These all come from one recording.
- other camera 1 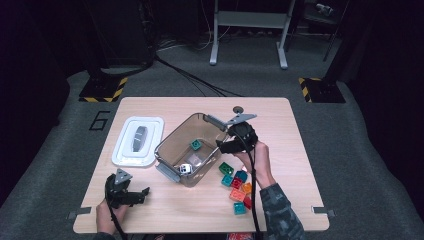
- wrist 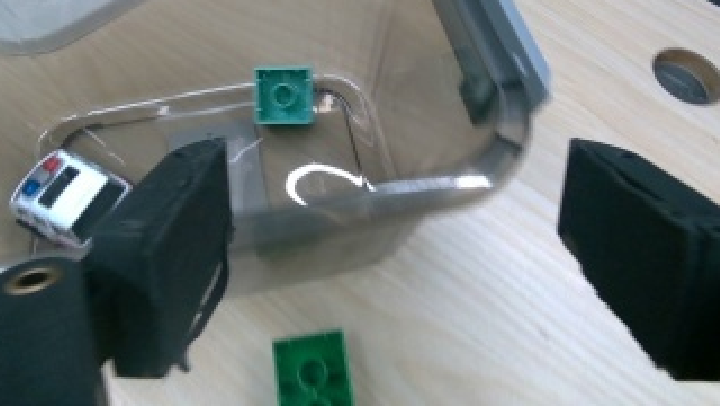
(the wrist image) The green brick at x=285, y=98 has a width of 1.3 inches.
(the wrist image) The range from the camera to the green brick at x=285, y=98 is 11.0 inches.
